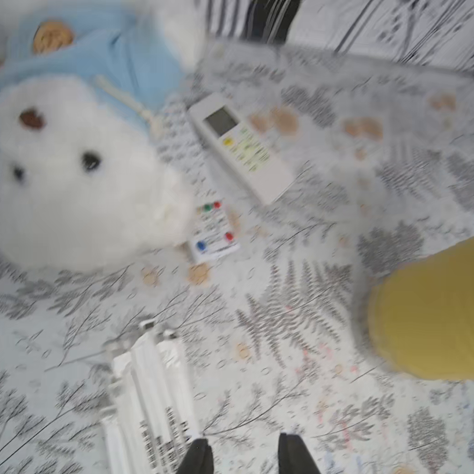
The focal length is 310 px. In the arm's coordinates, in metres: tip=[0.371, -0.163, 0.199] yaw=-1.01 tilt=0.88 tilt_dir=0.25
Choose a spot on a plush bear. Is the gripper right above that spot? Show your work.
Plush bear: pixel (93, 201)
Where the gripper would land: (168, 417)
Error right in the picture ≈ -0.067 m
Error up in the picture ≈ 0.124 m
Picture right, in the arm's axes = (cos(yaw), sin(yaw)) = (cos(-1.01), sin(-1.01)) = (0.532, -0.847)
Picture up, in the arm's axes = (-sin(yaw), cos(yaw)) = (0.847, 0.532)
Move = error right * picture right + error up * picture up = -0.067 * (0.532, -0.847) + 0.124 * (0.847, 0.532) = (0.069, 0.123) m
New position = tip + move = (0.371, -0.163) + (0.069, 0.123) = (0.440, -0.040) m
Distance to move = sqrt(0.069^2 + 0.123^2) = 0.141 m
Lined up (within 0.02 m)? 0.141 >= 0.02, so no
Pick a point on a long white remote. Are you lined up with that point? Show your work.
Long white remote: pixel (262, 171)
Where the gripper would land: (168, 417)
Error right in the picture ≈ 0.082 m
Error up in the picture ≈ 0.230 m
Picture right, in the arm's axes = (cos(yaw), sin(yaw)) = (cos(-1.01), sin(-1.01)) = (0.532, -0.847)
Picture up, in the arm's axes = (-sin(yaw), cos(yaw)) = (0.847, 0.532)
Move = error right * picture right + error up * picture up = 0.082 * (0.532, -0.847) + 0.230 * (0.847, 0.532) = (0.238, 0.053) m
New position = tip + move = (0.371, -0.163) + (0.238, 0.053) = (0.609, -0.110) m
Distance to move = sqrt(0.238^2 + 0.053^2) = 0.244 m
Lined up (within 0.02 m)? 0.244 >= 0.02, so no
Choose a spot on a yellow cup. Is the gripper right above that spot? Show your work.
Yellow cup: pixel (442, 328)
Where the gripper would land: (168, 417)
Error right in the picture ≈ 0.186 m
Error up in the picture ≈ 0.059 m
Picture right, in the arm's axes = (cos(yaw), sin(yaw)) = (cos(-1.01), sin(-1.01)) = (0.532, -0.847)
Picture up, in the arm's axes = (-sin(yaw), cos(yaw)) = (0.847, 0.532)
Move = error right * picture right + error up * picture up = 0.186 * (0.532, -0.847) + 0.059 * (0.847, 0.532) = (0.149, -0.126) m
New position = tip + move = (0.371, -0.163) + (0.149, -0.126) = (0.520, -0.289) m
Distance to move = sqrt(0.149^2 + (-0.126)^2) = 0.195 m
Lined up (within 0.02 m)? 0.195 >= 0.02, so no
